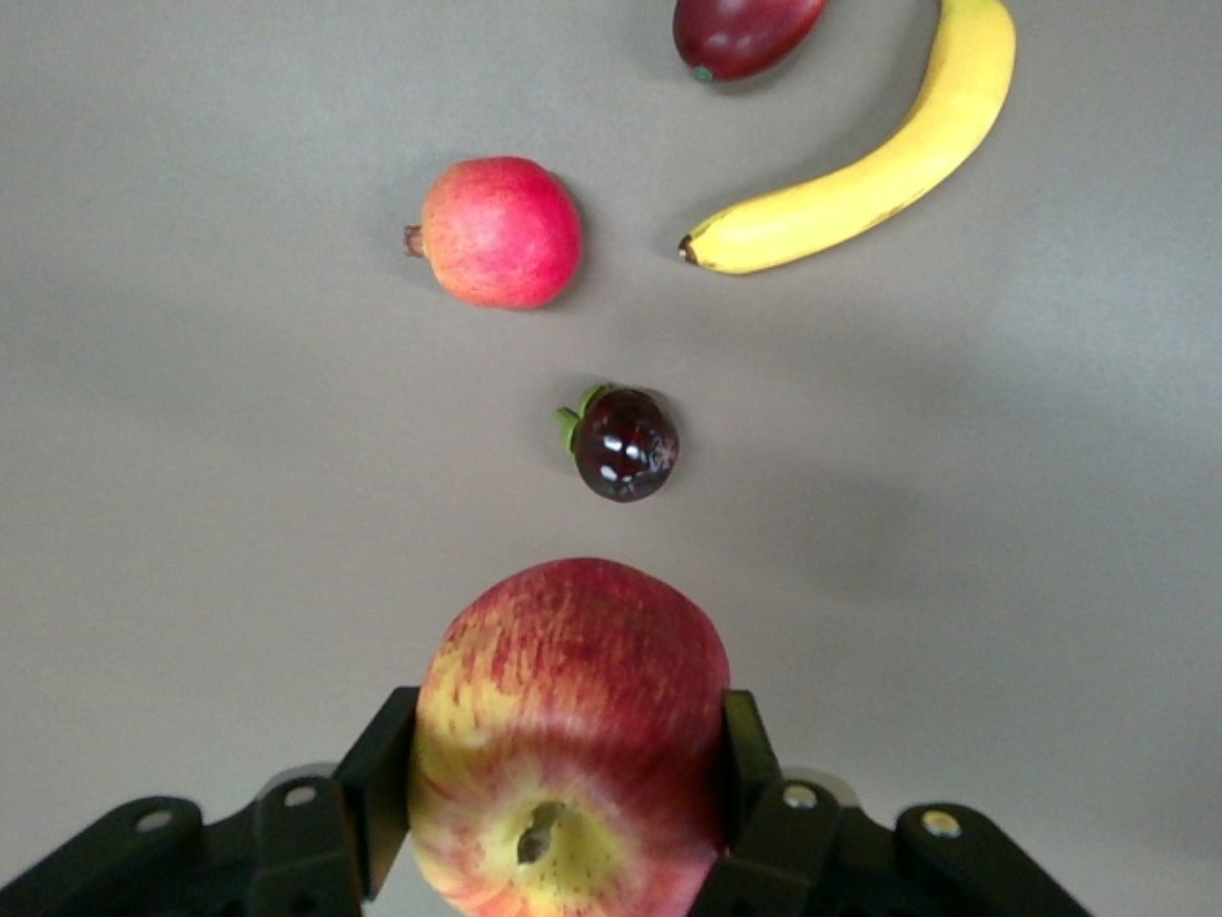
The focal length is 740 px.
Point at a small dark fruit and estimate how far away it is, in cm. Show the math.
Location: (629, 444)
Edge pixels: (596, 389), (649, 495)
Apparent size = √((649 - 596)² + (495 - 389)²) = 119 px
True size ≈ 6.4 cm
Distance = focal length × true size / apparent size = 740 × 6.4 / 119 = 39.8 cm
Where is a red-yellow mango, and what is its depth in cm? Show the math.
Location: (743, 29)
Edge pixels: (674, 41), (800, 41)
Apparent size = 800 - 674 = 126 px
True size ≈ 5.9 cm
Distance = focal length × true size / apparent size = 740 × 5.9 / 126 = 34.7 cm
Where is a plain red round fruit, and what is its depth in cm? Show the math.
Location: (501, 234)
Edge pixels: (429, 191), (574, 277)
Apparent size = √((574 - 429)² + (277 - 191)²) = 169 px
True size ≈ 8.0 cm
Distance = focal length × true size / apparent size = 740 × 8.0 / 169 = 35.0 cm
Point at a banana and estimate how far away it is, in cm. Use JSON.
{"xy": [877, 172], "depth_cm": 35.3}
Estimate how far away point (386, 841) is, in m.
0.14
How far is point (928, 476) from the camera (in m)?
0.44
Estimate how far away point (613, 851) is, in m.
0.12
